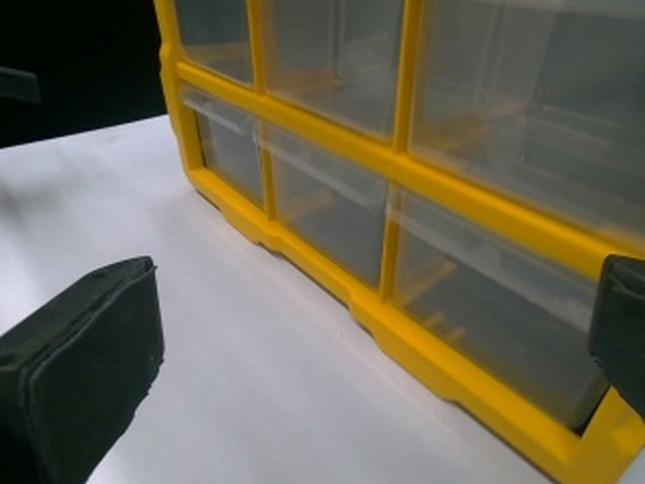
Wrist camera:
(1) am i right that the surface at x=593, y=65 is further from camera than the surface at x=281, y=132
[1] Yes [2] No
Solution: 2
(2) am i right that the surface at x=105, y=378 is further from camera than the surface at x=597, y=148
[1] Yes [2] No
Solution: 2
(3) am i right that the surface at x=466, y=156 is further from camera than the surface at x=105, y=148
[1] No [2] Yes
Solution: 1
